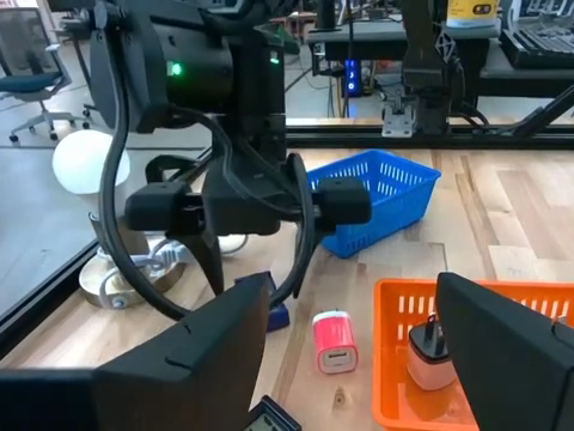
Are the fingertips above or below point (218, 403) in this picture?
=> above
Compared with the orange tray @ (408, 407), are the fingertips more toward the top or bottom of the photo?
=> top
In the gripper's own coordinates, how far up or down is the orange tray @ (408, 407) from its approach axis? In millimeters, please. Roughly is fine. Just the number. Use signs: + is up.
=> -147
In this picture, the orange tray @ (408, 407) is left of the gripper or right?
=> right
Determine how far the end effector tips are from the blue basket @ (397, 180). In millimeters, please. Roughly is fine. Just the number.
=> 367
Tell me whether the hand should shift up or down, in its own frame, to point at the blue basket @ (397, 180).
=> down
